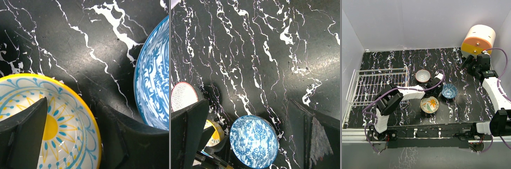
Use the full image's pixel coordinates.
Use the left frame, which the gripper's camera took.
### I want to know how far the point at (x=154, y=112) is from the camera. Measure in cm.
Roughly 13.6 cm.

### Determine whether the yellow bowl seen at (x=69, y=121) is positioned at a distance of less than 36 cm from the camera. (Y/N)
Y

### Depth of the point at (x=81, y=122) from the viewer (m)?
I'd say 0.129 m.

